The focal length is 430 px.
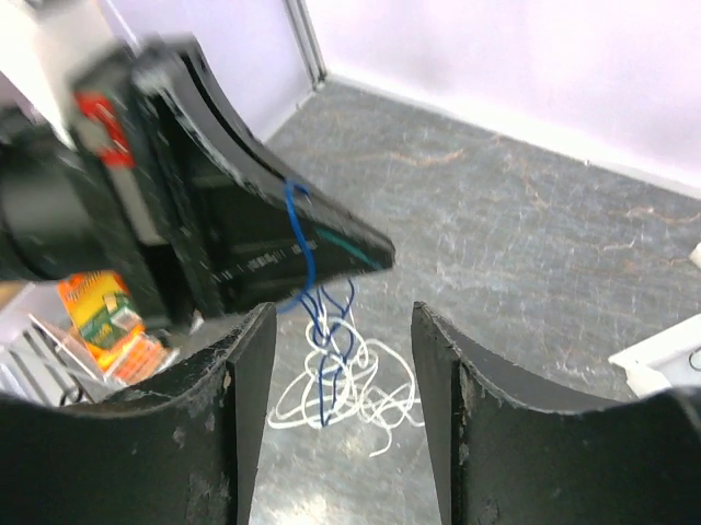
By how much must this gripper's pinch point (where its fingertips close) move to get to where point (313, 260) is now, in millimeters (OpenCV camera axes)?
(-13, -19, 37)

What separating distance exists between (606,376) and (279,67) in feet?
2.489

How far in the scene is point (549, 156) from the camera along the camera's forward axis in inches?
25.46

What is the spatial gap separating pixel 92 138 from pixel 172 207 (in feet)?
0.101

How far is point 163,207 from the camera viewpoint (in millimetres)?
133

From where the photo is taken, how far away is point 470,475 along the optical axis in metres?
0.080

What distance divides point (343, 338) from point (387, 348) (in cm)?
6.1

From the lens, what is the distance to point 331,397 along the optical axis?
1.741 ft

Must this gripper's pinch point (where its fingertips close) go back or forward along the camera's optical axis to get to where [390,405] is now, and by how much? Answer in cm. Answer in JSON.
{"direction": "forward", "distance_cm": 36.0}

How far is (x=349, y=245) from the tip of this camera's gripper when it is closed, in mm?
45

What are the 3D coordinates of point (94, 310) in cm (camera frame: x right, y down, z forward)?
(-33.2, 6.1, 55.6)

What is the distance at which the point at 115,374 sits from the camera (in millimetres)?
558

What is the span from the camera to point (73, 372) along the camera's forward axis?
631 mm

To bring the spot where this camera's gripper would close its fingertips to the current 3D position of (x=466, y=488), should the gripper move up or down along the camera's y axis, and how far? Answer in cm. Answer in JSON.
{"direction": "down", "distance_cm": 2.6}

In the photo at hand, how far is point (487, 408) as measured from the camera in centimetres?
7.0

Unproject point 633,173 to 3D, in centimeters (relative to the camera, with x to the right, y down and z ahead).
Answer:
(40.2, -12.7, 59.8)

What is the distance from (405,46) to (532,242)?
40.1cm

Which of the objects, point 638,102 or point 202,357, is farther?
point 638,102

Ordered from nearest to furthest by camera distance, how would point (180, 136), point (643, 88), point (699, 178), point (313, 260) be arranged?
1. point (180, 136)
2. point (313, 260)
3. point (643, 88)
4. point (699, 178)

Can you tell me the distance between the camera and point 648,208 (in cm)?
56.5

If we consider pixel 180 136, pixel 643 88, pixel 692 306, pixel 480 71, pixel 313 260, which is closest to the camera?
pixel 180 136

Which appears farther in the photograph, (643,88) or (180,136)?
(643,88)

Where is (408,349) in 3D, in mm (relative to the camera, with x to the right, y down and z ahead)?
(75, 109, 541)

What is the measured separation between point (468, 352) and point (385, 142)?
0.682 meters

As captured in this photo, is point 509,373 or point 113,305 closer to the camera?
point 509,373

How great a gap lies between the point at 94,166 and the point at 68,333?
686 mm

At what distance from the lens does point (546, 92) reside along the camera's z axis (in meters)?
0.621
